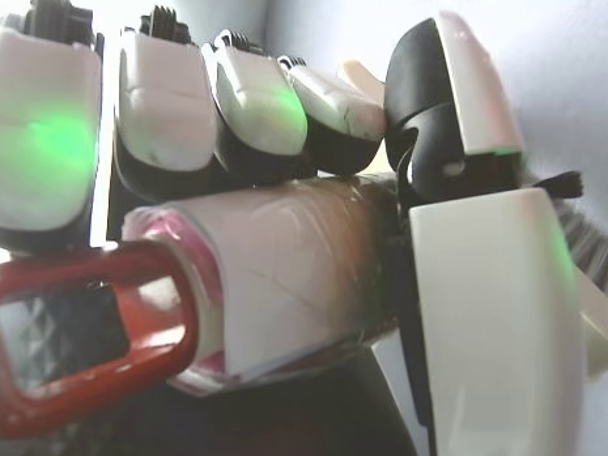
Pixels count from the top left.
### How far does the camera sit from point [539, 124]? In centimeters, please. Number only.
22.5

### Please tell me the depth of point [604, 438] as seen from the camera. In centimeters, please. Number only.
25.9

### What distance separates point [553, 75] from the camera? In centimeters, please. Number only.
21.0

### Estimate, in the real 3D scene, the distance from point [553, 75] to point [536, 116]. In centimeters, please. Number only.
2.2

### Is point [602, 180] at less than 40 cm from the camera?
yes

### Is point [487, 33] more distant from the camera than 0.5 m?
no

